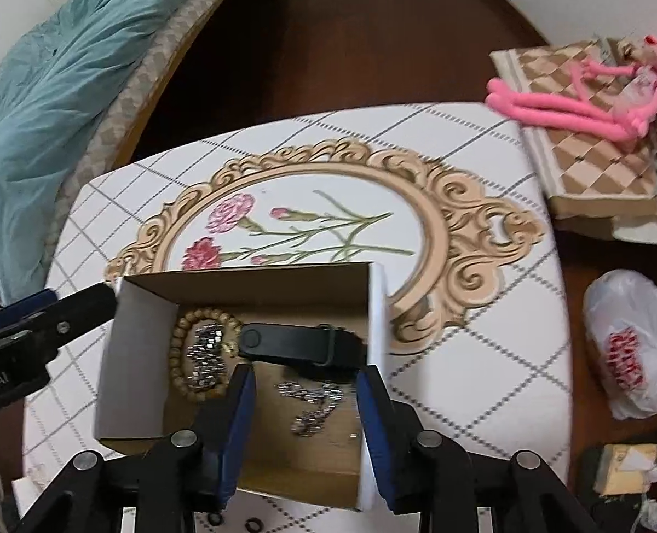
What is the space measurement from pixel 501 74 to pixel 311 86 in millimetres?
649

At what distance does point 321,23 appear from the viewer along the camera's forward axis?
1228mm

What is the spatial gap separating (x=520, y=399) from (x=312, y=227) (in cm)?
19.9

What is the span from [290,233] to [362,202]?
0.062m

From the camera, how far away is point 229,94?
1.142 metres

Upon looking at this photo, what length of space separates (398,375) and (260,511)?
0.137 metres

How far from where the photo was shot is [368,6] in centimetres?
122.0

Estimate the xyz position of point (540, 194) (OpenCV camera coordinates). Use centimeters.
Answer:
(17.4, -6.1, 23.4)

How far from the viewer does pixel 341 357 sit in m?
0.184

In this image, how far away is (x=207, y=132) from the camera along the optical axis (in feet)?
3.534

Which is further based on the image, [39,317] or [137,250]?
[137,250]

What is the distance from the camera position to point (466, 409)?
7.37 inches

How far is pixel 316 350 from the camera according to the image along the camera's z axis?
17.8 cm

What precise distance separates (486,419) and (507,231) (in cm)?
13.3

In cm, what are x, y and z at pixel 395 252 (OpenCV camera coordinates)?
(4.8, -1.0, 24.1)

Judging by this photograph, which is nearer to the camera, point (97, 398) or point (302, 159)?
point (97, 398)

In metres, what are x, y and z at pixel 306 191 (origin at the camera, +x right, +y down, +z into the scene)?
(-0.018, -0.064, 0.282)

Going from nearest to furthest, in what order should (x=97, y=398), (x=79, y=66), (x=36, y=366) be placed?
(x=36, y=366) < (x=97, y=398) < (x=79, y=66)

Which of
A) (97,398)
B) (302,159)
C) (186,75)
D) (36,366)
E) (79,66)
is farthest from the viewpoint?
(186,75)

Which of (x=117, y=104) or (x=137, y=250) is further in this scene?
(x=117, y=104)

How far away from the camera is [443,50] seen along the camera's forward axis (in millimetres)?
981

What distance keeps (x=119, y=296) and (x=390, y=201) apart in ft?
0.697

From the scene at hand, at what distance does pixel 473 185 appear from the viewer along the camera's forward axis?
24.6 cm
